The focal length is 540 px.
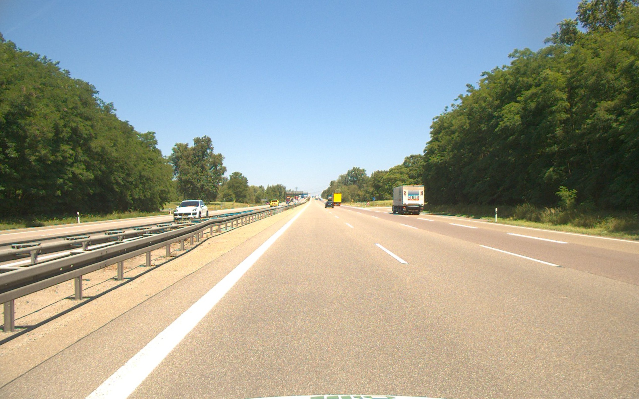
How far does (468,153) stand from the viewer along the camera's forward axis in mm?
70194

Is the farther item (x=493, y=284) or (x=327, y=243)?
(x=327, y=243)

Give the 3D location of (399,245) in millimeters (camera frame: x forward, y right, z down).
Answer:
(18692, 2591, 1650)

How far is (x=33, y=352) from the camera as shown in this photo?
5395 mm

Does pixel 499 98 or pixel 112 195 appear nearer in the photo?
pixel 499 98

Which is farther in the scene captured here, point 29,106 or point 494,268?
point 29,106

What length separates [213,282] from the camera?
32.6 feet

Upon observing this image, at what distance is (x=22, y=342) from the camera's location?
5.77m

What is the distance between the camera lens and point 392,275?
11145 mm

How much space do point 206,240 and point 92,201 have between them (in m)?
59.1

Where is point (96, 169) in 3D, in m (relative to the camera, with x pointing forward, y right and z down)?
(65.28, -27.81, -3.07)

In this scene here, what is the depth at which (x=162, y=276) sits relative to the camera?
10668mm

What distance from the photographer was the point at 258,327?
21.3 feet

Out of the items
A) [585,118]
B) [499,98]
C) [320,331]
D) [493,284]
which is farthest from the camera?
[499,98]

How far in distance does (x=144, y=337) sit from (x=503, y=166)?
5857cm

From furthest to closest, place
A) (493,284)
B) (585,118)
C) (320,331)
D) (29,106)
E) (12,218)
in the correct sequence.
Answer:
(12,218) → (29,106) → (585,118) → (493,284) → (320,331)

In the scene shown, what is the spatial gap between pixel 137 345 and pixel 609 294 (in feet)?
25.0

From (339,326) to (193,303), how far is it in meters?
2.53

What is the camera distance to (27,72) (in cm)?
4817

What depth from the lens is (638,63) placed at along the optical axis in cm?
3277

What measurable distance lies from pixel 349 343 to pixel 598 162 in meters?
39.4

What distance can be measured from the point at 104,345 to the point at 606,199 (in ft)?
134

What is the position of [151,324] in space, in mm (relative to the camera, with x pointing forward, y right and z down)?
(6627, -2135, 1507)
